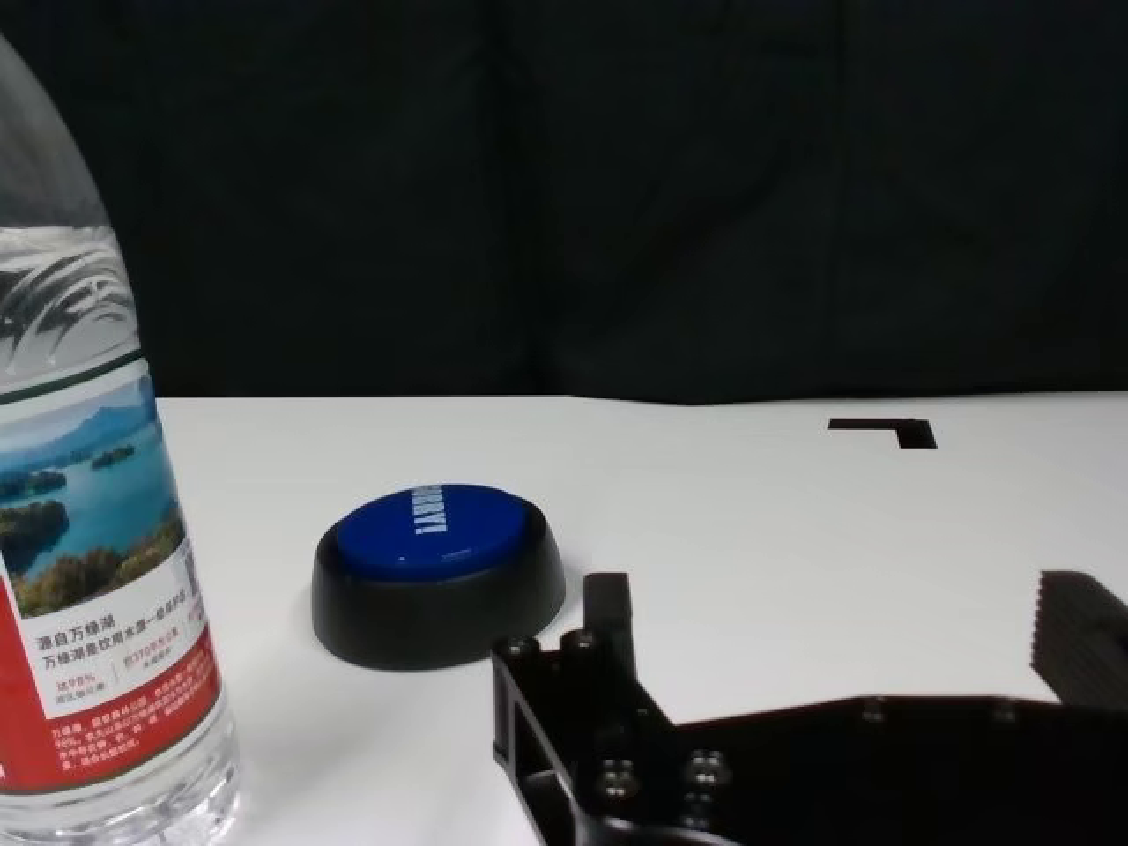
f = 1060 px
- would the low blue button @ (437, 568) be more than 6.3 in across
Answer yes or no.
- No
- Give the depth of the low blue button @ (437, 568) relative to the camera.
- About 33.2 cm
